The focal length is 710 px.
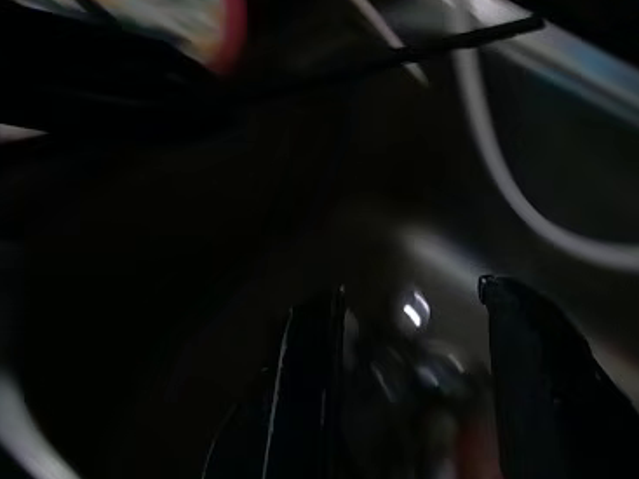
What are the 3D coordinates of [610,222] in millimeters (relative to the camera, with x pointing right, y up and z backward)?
(187, 11, -438)

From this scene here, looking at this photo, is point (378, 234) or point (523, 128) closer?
point (523, 128)

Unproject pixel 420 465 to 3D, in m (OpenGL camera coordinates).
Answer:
(0.065, -0.144, -0.452)

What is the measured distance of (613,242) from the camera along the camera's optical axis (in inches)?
17.41

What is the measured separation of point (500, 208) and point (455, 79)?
96 mm

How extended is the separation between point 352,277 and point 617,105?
8.62 inches

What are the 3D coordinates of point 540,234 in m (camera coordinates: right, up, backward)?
(0.142, 0.004, -0.438)

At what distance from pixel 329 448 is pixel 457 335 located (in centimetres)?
43.7

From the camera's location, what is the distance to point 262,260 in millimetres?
479

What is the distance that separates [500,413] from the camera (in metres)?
0.096

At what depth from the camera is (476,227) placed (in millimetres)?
496

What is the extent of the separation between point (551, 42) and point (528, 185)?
0.096m

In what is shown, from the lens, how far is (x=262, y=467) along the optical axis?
7.3cm

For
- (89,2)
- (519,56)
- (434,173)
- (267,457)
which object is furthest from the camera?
(434,173)

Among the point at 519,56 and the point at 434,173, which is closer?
the point at 519,56

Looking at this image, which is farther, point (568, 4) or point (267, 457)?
point (568, 4)

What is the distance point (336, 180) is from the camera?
0.505 metres

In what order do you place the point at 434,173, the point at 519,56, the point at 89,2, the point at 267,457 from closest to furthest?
the point at 267,457 < the point at 89,2 < the point at 519,56 < the point at 434,173

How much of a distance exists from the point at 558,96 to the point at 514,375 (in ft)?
1.206

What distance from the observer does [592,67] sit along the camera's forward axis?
40.6 centimetres

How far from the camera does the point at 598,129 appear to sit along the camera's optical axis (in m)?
0.417

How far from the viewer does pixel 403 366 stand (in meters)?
0.485

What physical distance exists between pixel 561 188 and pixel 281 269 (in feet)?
0.649
